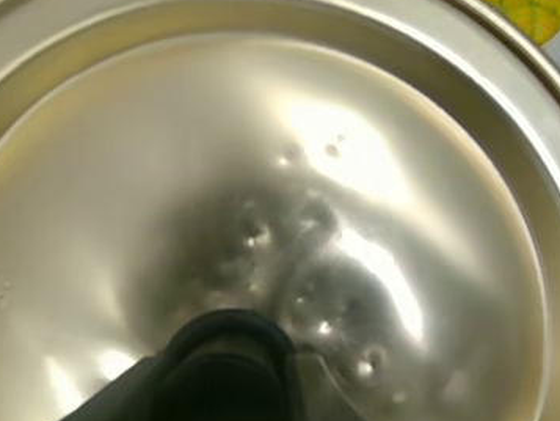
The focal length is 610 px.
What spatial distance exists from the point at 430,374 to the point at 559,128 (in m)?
0.067

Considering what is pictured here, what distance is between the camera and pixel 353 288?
15.0cm

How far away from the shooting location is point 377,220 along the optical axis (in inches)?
5.91

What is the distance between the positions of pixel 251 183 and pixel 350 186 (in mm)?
24

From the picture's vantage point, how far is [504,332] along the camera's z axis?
0.488 feet

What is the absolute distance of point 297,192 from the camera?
15.1cm

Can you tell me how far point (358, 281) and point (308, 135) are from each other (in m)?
0.038

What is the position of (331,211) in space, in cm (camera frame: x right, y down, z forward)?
(1.3, 0.0, 15.1)

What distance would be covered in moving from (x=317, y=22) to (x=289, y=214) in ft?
0.151

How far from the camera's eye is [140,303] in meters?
0.152

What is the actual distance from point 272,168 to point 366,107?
2.8 centimetres

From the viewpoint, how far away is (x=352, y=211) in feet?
0.493

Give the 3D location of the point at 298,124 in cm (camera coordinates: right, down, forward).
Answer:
(0.5, -2.1, 15.1)

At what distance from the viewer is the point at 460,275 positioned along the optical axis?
0.149 metres

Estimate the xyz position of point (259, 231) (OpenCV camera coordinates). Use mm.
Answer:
(-5, 5, 151)

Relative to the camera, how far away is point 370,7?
0.465ft

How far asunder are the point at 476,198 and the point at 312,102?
47mm

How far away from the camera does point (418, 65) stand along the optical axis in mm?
146
